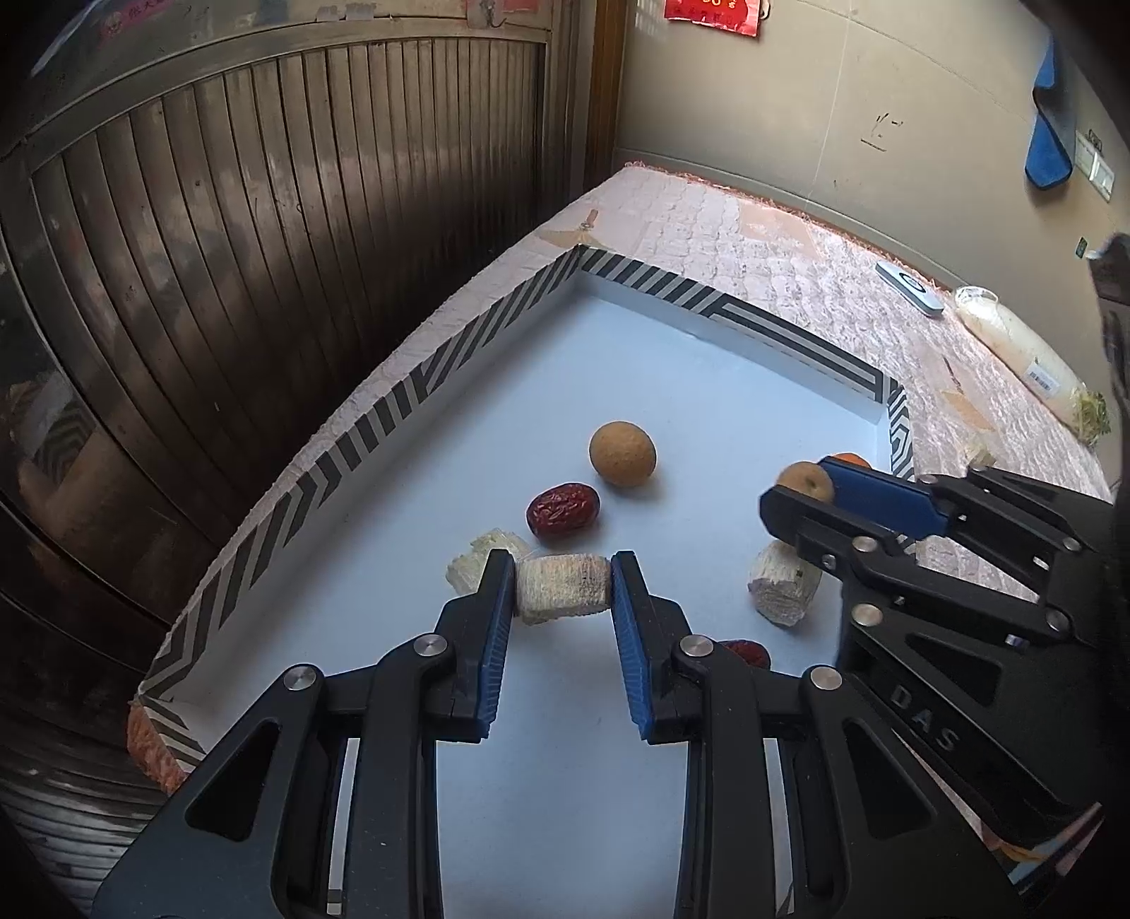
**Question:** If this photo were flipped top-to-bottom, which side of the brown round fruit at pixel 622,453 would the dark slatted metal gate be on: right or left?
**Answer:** left

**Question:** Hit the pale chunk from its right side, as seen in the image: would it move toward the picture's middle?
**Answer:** yes

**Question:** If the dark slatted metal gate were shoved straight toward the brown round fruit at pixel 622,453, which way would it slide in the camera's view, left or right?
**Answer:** right

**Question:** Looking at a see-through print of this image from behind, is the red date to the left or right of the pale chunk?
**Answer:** right

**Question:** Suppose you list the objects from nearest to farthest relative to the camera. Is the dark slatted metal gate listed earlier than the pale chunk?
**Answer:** no

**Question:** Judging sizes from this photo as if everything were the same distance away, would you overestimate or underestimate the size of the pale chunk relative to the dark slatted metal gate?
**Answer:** overestimate

